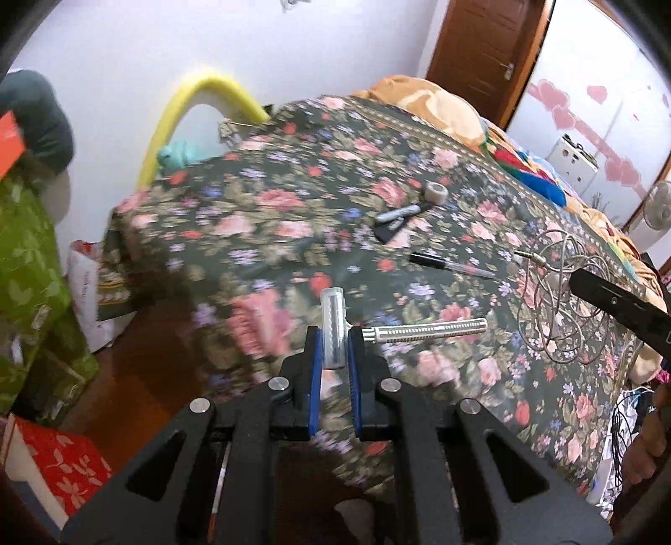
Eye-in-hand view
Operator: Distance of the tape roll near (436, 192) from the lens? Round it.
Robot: 37 centimetres
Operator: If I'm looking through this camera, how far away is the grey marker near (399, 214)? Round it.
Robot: 34 centimetres
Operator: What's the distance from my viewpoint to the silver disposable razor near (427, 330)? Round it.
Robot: 12 centimetres
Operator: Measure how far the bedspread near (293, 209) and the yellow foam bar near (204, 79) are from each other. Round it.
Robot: 81 centimetres
